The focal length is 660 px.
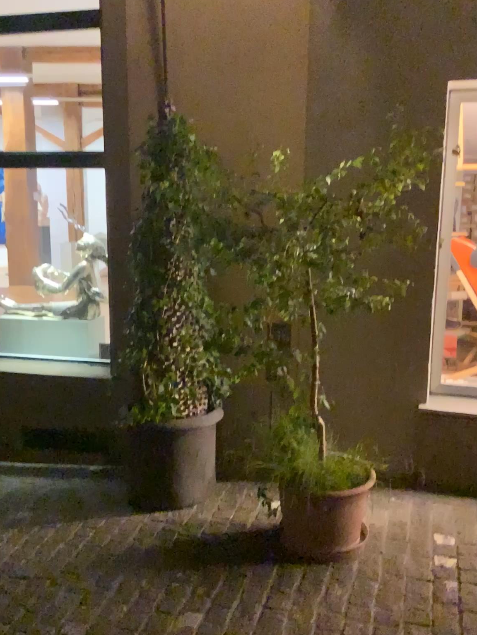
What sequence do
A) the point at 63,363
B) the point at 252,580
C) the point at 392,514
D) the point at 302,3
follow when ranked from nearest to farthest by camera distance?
the point at 252,580
the point at 392,514
the point at 302,3
the point at 63,363

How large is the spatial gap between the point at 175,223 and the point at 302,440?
1.28m

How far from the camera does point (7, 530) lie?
336 centimetres

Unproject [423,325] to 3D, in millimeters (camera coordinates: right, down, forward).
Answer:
(1036, 48, 3710)

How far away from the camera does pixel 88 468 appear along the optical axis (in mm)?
4166

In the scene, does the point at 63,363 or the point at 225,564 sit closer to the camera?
the point at 225,564

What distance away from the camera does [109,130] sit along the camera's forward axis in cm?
408

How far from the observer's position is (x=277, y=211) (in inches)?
102

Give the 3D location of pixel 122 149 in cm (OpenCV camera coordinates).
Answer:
(-70, -102, 404)

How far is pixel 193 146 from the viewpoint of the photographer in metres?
3.48

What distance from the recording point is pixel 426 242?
3.53 metres

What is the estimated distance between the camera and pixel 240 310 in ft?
10.4

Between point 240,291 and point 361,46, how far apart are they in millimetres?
1511

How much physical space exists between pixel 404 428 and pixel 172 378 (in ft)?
4.60

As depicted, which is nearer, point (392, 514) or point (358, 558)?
point (358, 558)

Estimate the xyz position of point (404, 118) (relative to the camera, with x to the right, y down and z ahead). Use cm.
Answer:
(89, -107, 360)

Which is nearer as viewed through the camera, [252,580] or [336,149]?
[252,580]

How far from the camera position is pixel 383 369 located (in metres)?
3.84

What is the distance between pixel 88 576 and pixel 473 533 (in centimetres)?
184

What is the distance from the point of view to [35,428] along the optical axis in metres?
4.48

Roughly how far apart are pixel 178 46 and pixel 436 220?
5.85 feet

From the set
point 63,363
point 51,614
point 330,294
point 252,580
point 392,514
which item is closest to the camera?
point 330,294

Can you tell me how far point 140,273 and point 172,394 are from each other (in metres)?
0.66
